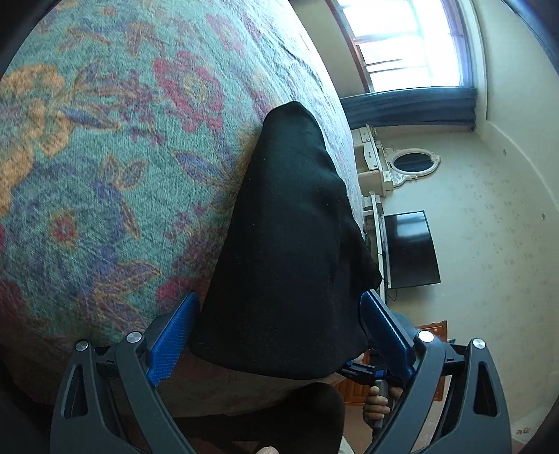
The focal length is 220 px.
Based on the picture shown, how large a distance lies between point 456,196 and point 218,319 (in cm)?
312.4

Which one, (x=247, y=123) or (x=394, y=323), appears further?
(x=247, y=123)

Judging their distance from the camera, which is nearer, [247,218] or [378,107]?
[247,218]

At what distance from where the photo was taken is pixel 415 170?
2568 mm

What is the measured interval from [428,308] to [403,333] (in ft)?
7.54

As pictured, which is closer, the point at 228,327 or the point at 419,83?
the point at 228,327

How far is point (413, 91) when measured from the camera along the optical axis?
7.204 feet

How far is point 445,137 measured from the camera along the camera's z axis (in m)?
2.53

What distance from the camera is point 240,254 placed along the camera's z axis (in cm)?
12.1

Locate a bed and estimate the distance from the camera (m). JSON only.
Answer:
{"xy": [105, 157], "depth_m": 0.069}

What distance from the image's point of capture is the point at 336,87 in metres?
2.61

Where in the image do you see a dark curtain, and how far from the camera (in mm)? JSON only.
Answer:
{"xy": [408, 105], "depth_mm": 2408}

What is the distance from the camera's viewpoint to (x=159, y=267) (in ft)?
0.31

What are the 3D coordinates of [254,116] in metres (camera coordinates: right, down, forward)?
(-0.027, -0.126, 0.206)

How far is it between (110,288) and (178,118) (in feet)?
0.35

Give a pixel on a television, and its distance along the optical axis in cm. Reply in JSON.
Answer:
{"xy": [412, 248], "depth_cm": 186.2}

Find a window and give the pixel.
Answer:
(408, 39)

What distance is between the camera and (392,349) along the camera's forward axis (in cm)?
7.5

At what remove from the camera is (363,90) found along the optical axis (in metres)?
2.60

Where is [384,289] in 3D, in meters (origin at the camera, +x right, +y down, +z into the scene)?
(0.943, 0.495, 1.727)

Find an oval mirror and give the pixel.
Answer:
(413,161)

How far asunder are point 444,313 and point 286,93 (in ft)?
7.66
